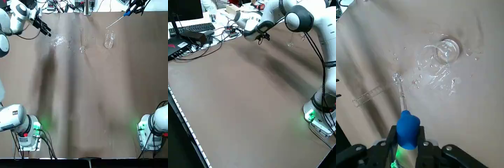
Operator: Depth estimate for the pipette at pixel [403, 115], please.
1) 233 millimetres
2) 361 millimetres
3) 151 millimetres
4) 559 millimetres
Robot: 3
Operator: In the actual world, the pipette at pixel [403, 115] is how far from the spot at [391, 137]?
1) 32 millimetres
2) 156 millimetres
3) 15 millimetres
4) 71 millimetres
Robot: 1
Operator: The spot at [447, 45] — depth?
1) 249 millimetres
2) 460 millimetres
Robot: 2
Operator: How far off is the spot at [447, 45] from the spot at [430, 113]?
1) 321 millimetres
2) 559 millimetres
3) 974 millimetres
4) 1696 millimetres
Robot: 1
